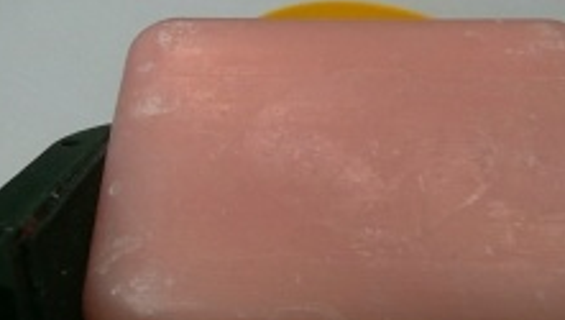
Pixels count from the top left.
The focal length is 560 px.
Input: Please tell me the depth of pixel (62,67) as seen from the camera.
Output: 11.9 in
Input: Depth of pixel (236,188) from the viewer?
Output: 2.9 in
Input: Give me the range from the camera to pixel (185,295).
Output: 2.7 in
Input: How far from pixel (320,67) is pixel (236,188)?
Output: 0.9 in
